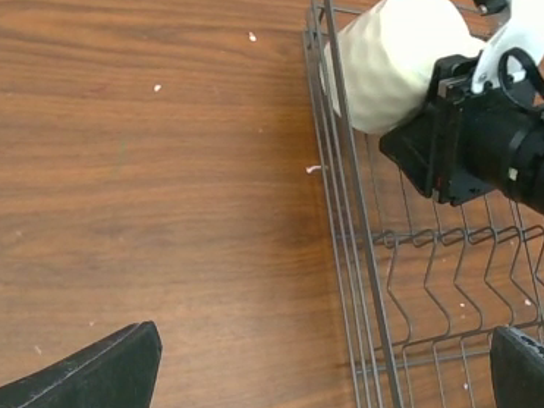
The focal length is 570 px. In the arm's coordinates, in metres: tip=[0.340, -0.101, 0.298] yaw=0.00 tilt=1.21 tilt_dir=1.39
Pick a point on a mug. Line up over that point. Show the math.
Mug: at (396, 57)
Where the gripper would land: (160, 398)
Error right in the image ≈ 0.112 m
Error up in the image ≈ 0.218 m
Image right, in the arm's axes = (cos(yaw), sin(yaw)) = (cos(0.00), sin(0.00)) = (1.000, 0.000)
Image up, in the arm's axes = (-sin(yaw), cos(yaw)) = (0.000, 1.000)
Move = error right × image right + error up × image up = 0.112 × (1.000, 0.000) + 0.218 × (0.000, 1.000) = (0.112, 0.218) m
Goal = tip + move = (0.340, -0.101) + (0.112, 0.218) = (0.452, 0.117) m
Distance to move = √(0.112² + 0.218²) = 0.245 m
Lined up to begin with (within 0.02 m)? 0.245 ≥ 0.02, so no
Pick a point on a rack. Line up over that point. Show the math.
Rack: at (381, 325)
Where the gripper would land: (160, 398)
Error right in the image ≈ 0.128 m
Error up in the image ≈ 0.047 m
Image right, in the arm's axes = (cos(yaw), sin(yaw)) = (cos(0.00), sin(0.00)) = (1.000, 0.000)
Image up, in the arm's axes = (-sin(yaw), cos(yaw)) = (0.000, 1.000)
Move = error right × image right + error up × image up = 0.128 × (1.000, 0.000) + 0.047 × (0.000, 1.000) = (0.128, 0.047) m
Goal = tip + move = (0.340, -0.101) + (0.128, 0.047) = (0.468, -0.054) m
Distance to move = √(0.128² + 0.047²) = 0.136 m
Lined up to begin with (within 0.02 m)? 0.136 ≥ 0.02, so no
